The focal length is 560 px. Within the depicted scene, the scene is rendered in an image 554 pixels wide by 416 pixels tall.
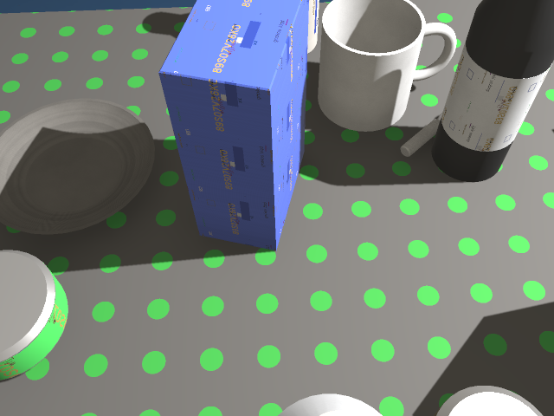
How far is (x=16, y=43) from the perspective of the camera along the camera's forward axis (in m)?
0.574

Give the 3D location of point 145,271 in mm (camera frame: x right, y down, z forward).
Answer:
(-99, 48, 425)

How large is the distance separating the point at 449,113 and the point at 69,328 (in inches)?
12.73

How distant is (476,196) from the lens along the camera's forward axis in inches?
18.05

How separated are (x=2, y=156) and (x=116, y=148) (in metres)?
0.091

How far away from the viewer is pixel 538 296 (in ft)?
1.337

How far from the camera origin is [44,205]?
45.6 centimetres

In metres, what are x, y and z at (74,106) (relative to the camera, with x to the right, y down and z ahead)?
(-0.178, -0.089, 0.498)

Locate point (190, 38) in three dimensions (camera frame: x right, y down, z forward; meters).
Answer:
(-0.048, -0.095, 0.317)

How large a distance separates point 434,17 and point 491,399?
1.495 feet

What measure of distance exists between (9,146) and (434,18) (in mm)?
432

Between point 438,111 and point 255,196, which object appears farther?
point 438,111

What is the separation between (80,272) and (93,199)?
0.064 metres

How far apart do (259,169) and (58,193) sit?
0.201m

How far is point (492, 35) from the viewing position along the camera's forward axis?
1.174ft

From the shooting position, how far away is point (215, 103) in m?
0.312

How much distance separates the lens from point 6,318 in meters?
0.369

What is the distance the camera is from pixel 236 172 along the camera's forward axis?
360 mm

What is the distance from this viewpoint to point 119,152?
48.5 cm
